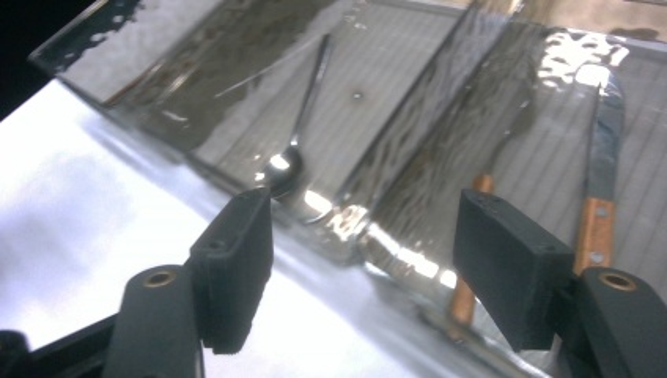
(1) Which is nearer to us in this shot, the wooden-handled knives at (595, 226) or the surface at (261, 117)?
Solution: the wooden-handled knives at (595, 226)
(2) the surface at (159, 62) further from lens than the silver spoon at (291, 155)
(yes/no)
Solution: yes
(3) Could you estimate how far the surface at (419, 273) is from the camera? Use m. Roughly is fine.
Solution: around 0.21 metres
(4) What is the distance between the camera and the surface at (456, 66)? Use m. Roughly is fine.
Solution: around 0.19 metres
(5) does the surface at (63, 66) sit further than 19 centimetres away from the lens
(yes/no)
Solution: yes
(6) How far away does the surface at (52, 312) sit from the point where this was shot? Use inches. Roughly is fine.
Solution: around 10 inches
